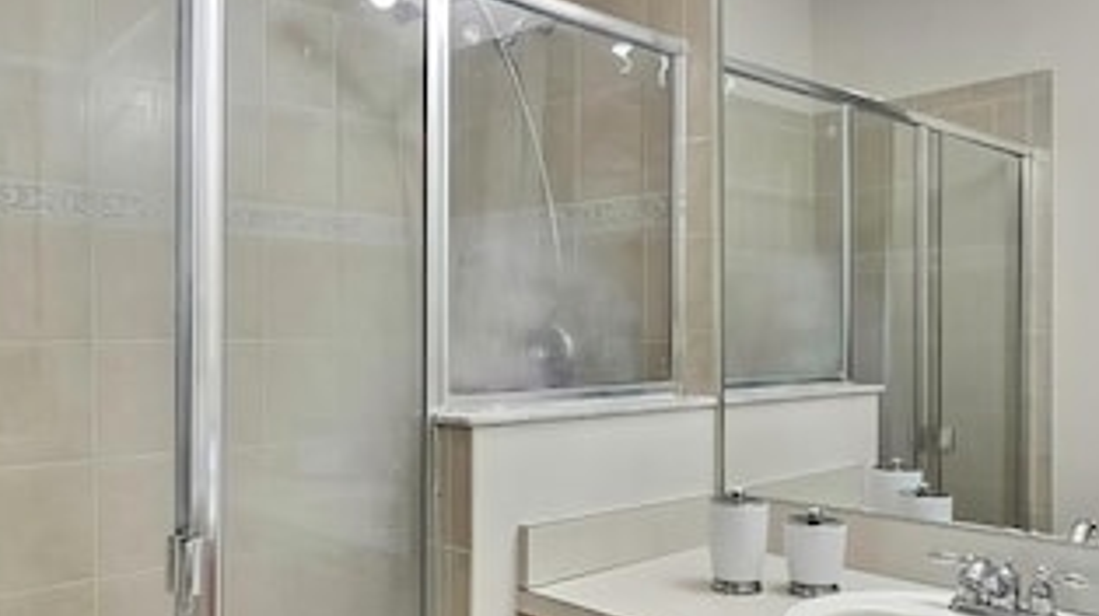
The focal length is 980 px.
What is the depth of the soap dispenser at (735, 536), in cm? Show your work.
Edges: (738, 490), (738, 595)
True span ≈ 17.4 cm
Span in pixels = 595 - 490 = 105 px
Distance = focal length · true span / span in pixels = 980 · 17.4 / 105 = 162.4 cm
